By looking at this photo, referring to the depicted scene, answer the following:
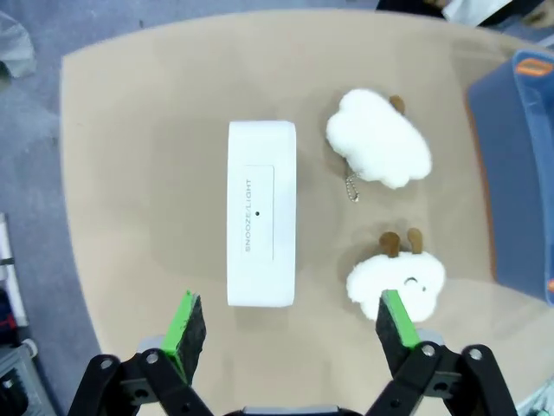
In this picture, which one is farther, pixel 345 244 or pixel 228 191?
pixel 345 244

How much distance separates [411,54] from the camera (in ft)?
1.002

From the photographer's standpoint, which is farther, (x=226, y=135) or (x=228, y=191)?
(x=226, y=135)

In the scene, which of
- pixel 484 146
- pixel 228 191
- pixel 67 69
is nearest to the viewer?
pixel 228 191

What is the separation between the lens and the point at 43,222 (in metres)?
1.039

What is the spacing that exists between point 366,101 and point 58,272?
1.295 m

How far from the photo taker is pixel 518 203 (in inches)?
10.17

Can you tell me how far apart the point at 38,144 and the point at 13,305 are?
710 mm

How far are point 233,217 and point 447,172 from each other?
0.805ft

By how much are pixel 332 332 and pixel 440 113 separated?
0.263 m

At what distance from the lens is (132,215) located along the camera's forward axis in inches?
10.25

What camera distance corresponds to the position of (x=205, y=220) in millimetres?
271

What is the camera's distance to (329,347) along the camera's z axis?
0.286 meters

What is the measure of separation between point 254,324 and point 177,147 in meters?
0.174

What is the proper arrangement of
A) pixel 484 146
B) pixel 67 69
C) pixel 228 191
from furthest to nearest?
pixel 484 146 → pixel 67 69 → pixel 228 191

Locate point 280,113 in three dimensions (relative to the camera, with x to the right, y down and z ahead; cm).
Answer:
(0.3, -9.2, 28.2)

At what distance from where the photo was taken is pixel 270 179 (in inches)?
8.25

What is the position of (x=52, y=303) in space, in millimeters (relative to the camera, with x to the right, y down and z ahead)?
(-938, 380, 1039)

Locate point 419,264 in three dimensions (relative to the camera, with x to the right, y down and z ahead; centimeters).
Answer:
(13.0, 4.7, 26.2)

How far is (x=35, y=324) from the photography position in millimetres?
1020

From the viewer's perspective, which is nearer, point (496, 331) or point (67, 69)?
point (67, 69)

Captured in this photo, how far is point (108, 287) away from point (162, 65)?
0.704 ft

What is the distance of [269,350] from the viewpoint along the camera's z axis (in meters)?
0.277
